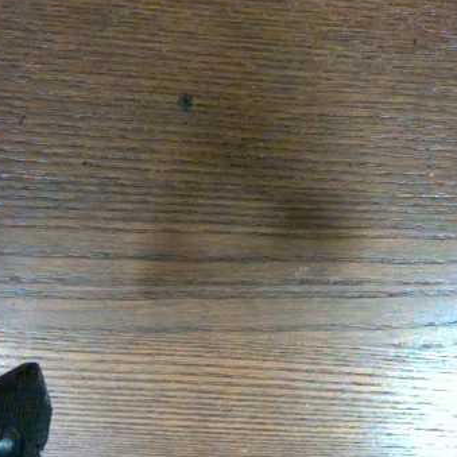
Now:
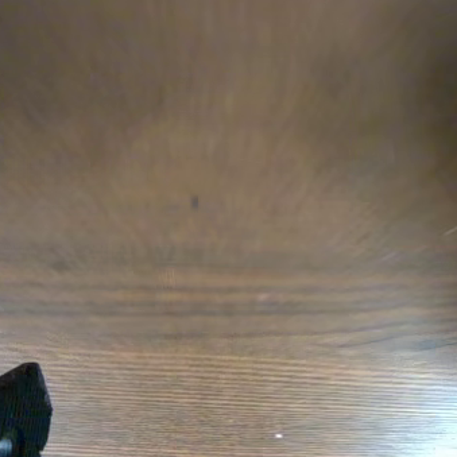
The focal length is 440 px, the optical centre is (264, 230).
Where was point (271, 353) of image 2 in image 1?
[313, 355]
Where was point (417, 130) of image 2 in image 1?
out of view
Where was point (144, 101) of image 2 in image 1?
out of view
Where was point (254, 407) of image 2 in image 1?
[283, 428]
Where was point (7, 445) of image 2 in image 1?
on the gripper
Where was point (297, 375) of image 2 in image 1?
[350, 386]
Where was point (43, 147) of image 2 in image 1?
out of view
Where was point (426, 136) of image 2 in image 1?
out of view
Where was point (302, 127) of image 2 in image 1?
out of view
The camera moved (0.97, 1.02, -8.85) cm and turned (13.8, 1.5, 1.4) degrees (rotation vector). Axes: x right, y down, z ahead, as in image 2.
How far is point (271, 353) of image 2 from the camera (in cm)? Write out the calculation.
Same point in image 1: (313, 355)
Lens distortion: small
With the camera's turn undone = (313, 355) rotated by (-13.8, -1.5, -1.4) degrees = (311, 479)
Disparity in y = 479 - 353 = 126 px
Pixels from centre = 479 - 230 = 249 px
Depth = (focal length * move down - pixels from centre * move ahead) / disparity = (440 * 1.02 - 249 * (-8.85)) / 126 = (448.8 - (-2203.65)) / 126 = 2652.45 / 126 = 21.1 cm
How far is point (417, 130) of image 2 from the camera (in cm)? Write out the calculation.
Same point in image 1: out of view, so can't triangulate
Depth ~ 22.0 cm
